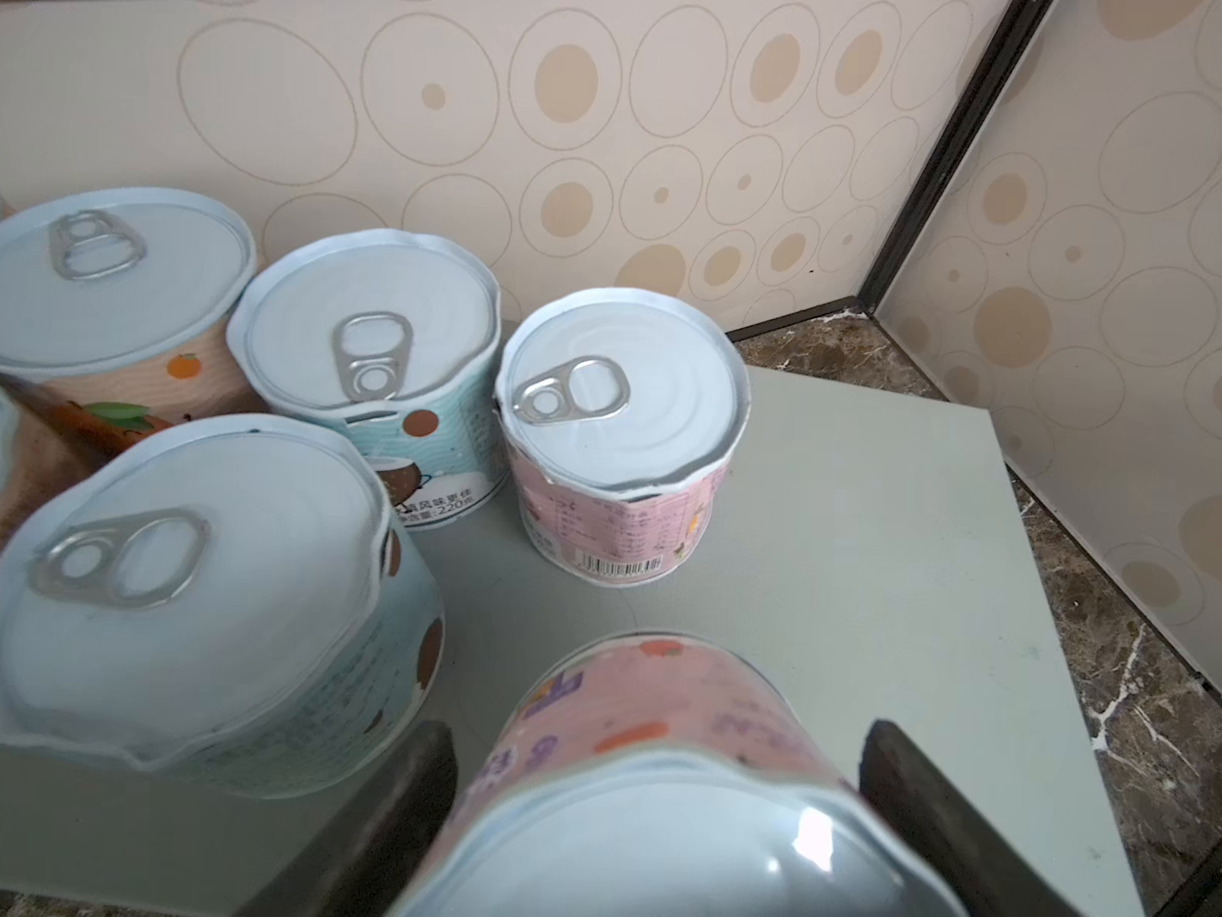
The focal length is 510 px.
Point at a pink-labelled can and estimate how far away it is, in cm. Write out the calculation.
Position in the image: (625, 383)
Edge pixels: (556, 564), (660, 294)
Size in pixels = √((660 - 556)² + (564 - 294)²) = 289 px
True size ≈ 9.3 cm
Distance from the camera = focal length · true size / size in pixels = 510 · 9.3 / 289 = 16.4 cm
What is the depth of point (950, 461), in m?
0.232
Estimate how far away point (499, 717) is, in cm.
15.6
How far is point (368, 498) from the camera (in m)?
0.125
